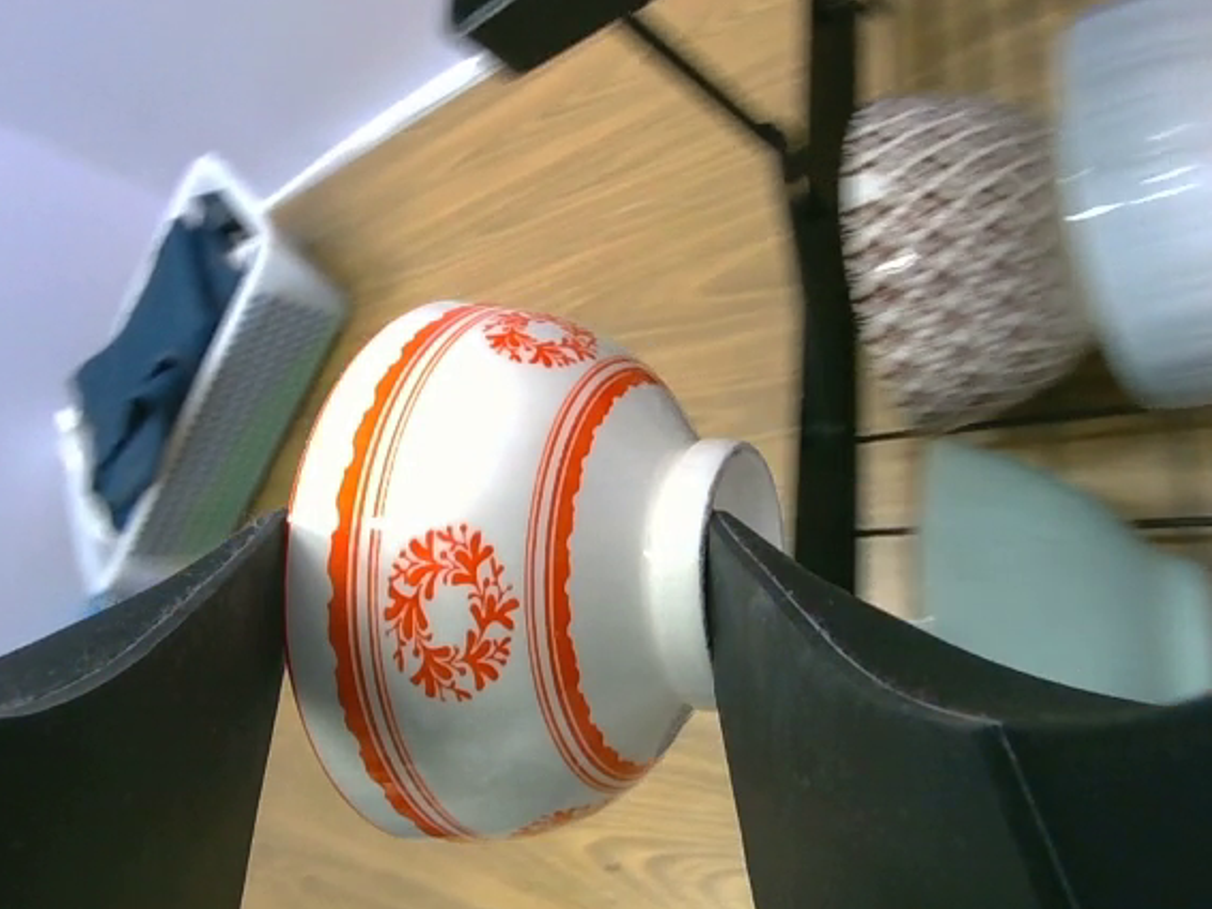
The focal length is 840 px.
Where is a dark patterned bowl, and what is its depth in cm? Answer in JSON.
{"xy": [956, 255], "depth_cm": 23.4}
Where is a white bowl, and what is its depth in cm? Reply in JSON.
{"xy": [1138, 182], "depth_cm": 19.4}
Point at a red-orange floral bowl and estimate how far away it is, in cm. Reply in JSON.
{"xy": [509, 632], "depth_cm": 12.7}
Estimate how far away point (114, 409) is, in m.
0.744
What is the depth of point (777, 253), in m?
0.413
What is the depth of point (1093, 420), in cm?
29.0
